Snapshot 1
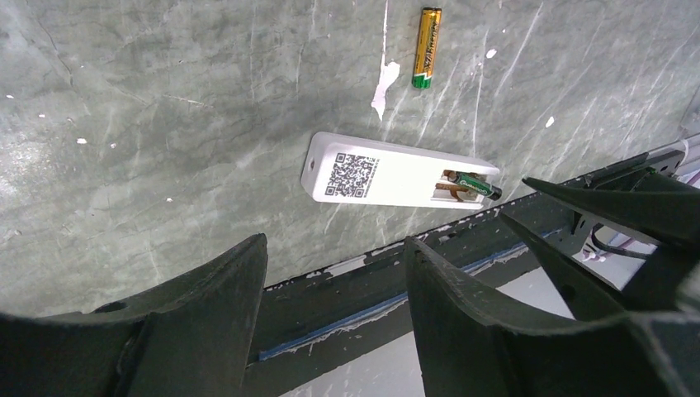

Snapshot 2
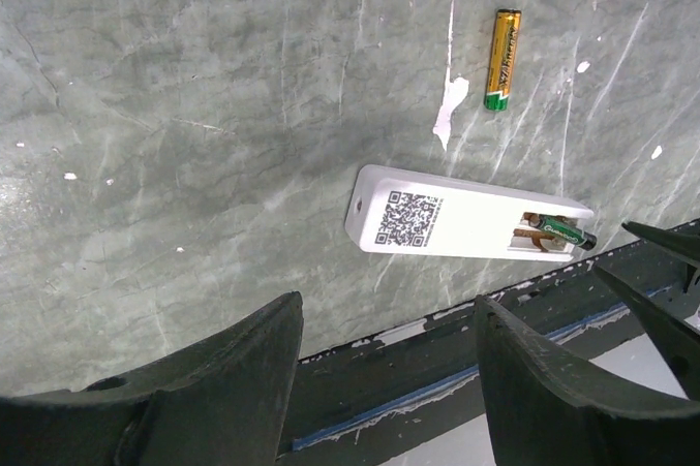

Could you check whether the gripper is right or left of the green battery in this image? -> left
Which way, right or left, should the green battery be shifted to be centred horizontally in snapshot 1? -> left
